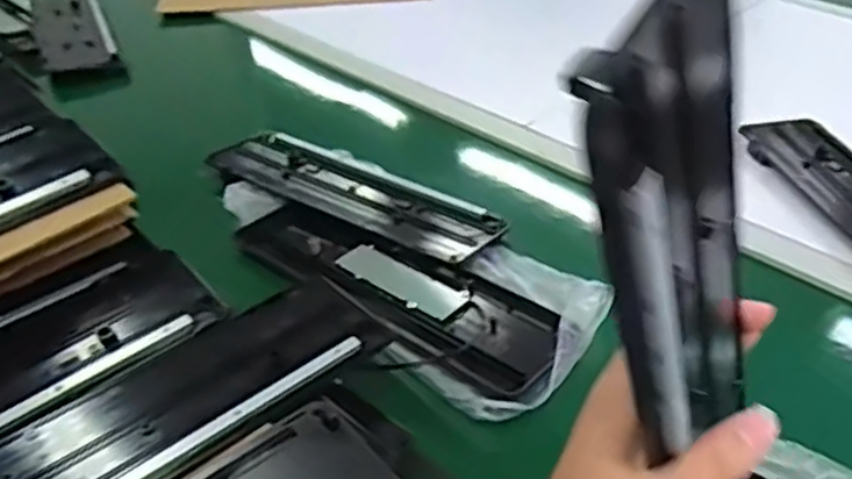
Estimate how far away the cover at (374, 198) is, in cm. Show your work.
Opposite edges: (231, 145), (488, 245)
Actual size ≈ 29.9 cm
Apparent size = √((488 - 231)² + (245 - 145)²) = 276 px
Focal length ≈ 750 px
Depth = focal length × actual size / apparent size = 750 × 29.9 / 276 = 81.2 cm
